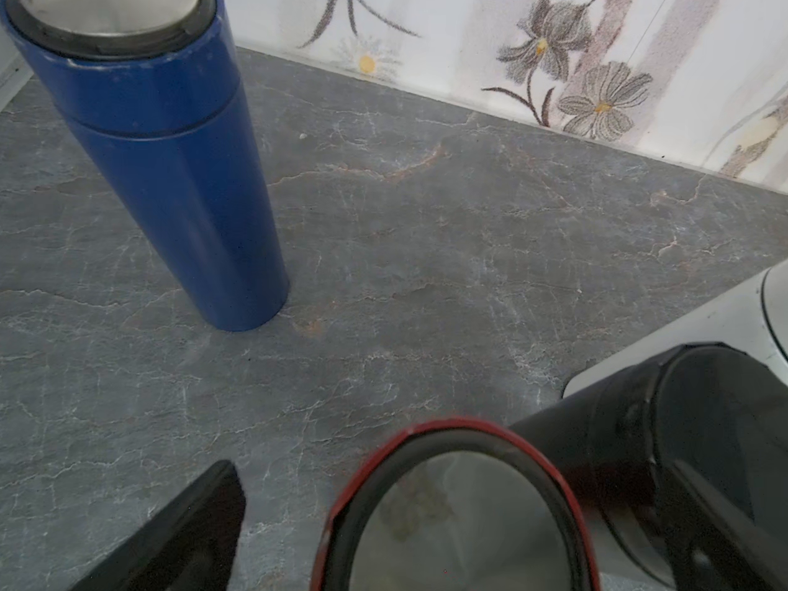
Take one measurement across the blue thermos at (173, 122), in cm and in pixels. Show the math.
True span ≈ 6.1 cm
Opposite edges: (99, 171), (241, 79)
Span in pixels = √((241 - 99)² + (171 - 79)²) = 169 px
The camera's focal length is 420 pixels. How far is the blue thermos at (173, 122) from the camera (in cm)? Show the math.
Depth = focal length × true span / span in pixels = 420 × 6.1 / 169 = 15.2 cm
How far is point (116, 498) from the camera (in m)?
0.241
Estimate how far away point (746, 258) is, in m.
0.483
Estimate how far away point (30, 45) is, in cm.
11.7
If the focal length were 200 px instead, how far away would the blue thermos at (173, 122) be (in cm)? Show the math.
Depth = focal length × true span / span in pixels = 200 × 6.1 / 169 = 7.2 cm
